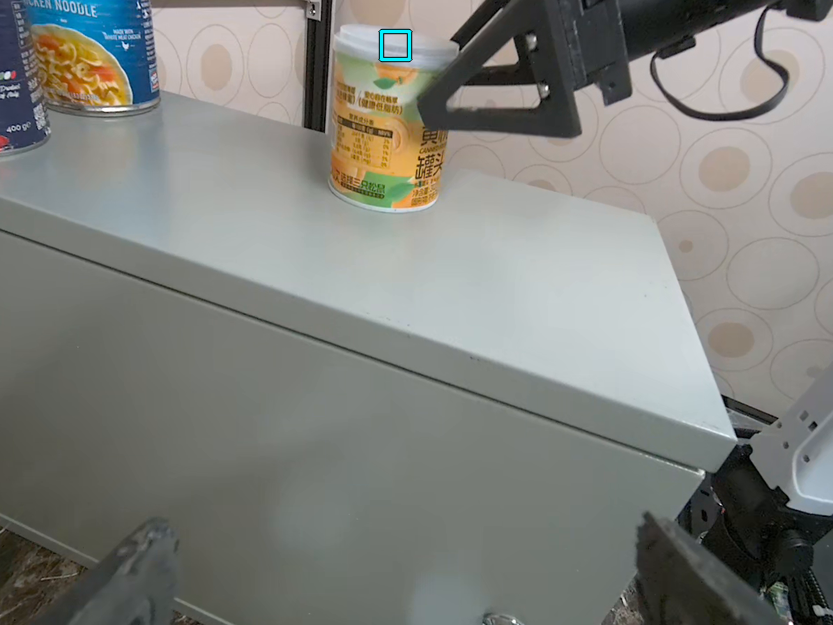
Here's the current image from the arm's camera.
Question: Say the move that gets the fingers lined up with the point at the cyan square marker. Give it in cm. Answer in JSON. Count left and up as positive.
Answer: {"left_cm": 0.3, "up_cm": 7.9}

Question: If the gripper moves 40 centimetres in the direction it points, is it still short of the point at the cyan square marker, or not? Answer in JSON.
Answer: {"estimate": false}

